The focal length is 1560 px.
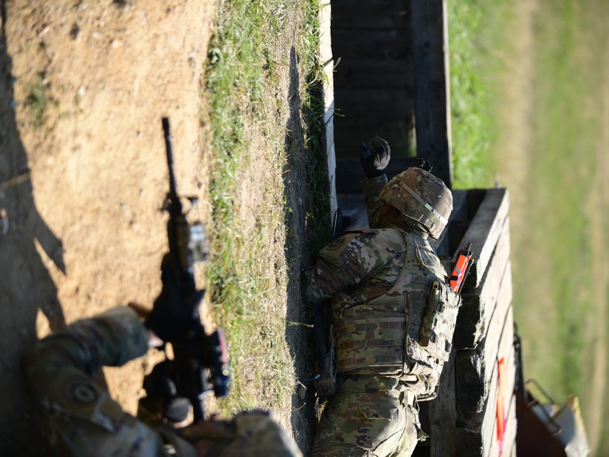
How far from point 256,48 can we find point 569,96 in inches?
899

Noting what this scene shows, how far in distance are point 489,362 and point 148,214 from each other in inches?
215

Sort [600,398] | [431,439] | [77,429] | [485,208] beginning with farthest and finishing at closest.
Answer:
[600,398] > [485,208] > [431,439] > [77,429]

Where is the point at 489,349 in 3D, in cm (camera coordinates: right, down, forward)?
(151, 99, 1273)

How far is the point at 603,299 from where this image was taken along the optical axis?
3301 centimetres

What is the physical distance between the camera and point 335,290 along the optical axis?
1040 centimetres

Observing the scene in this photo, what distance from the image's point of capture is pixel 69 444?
224 inches

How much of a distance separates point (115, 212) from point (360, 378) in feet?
10.9

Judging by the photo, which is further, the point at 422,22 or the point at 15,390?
the point at 422,22

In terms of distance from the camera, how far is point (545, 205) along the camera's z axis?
28.4 m

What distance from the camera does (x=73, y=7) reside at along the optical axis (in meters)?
7.09

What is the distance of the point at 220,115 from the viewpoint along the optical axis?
8.98 metres

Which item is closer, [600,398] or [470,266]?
[470,266]

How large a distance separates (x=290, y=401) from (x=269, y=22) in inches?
98.2

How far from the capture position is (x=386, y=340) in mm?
10105

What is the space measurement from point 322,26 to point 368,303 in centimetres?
251

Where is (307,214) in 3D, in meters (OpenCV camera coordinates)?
(0.02, -0.10, 11.18)

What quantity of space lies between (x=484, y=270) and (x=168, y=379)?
231 inches

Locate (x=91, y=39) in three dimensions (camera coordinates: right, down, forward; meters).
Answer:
(-0.99, -0.88, 7.25)

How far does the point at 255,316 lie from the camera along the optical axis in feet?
31.2

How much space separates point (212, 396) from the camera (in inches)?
343

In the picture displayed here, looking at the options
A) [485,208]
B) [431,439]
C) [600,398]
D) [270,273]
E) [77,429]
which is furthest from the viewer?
[600,398]

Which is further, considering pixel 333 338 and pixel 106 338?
pixel 333 338
